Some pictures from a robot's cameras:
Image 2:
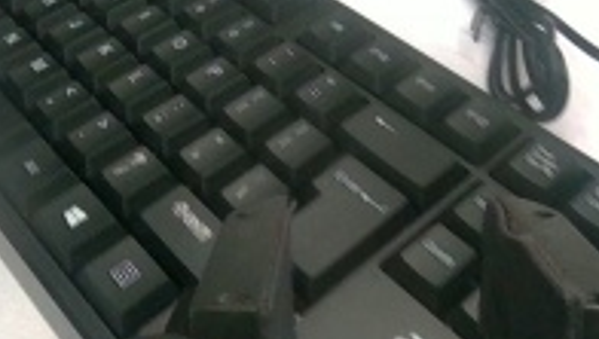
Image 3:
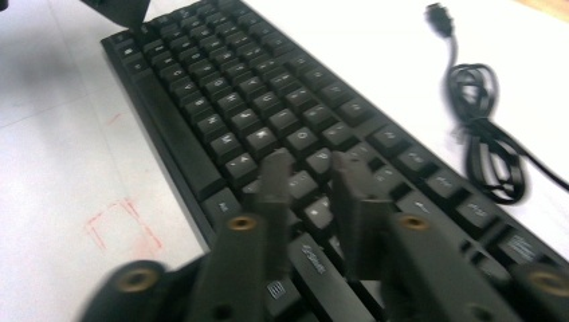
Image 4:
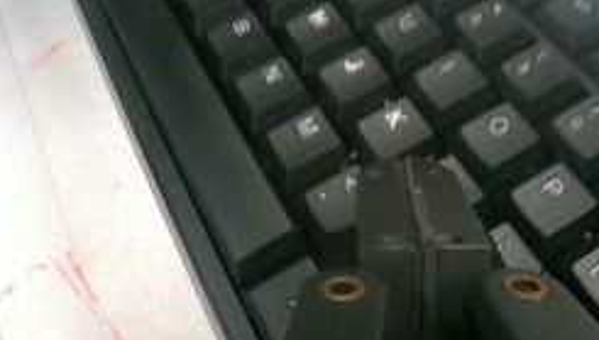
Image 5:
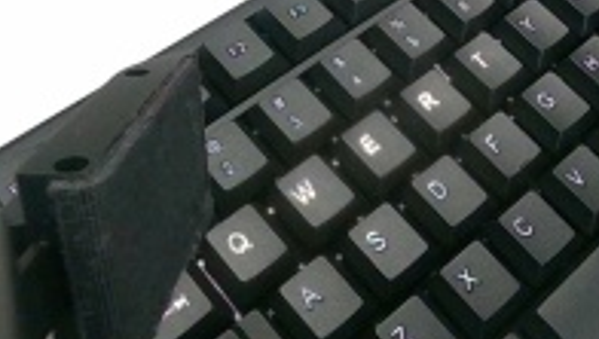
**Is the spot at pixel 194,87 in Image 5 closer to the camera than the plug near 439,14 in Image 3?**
Yep.

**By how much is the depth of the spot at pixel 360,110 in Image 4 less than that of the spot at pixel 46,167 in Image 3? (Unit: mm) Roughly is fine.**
60mm.

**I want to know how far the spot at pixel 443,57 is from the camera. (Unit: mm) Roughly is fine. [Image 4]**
About 128mm.

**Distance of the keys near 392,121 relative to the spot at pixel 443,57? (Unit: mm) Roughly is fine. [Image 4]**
About 22mm.

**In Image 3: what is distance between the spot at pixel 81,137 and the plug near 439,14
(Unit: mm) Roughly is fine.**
About 314mm.

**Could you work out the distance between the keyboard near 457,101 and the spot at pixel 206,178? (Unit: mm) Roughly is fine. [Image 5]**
About 72mm.

